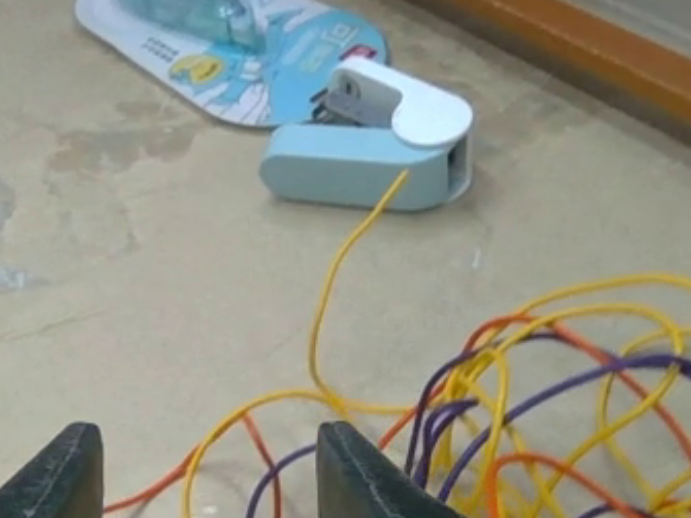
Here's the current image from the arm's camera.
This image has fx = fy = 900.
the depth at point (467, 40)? The camera is 0.375 meters from point (467, 40).
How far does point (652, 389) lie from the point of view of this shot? I'd estimate 0.255 meters.
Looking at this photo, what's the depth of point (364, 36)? It's about 0.378 meters away.
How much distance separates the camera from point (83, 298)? Close to 0.296 meters.
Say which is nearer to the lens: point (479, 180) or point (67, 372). Point (67, 372) is the nearer one.
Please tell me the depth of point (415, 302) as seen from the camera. Approximately 0.283 meters.
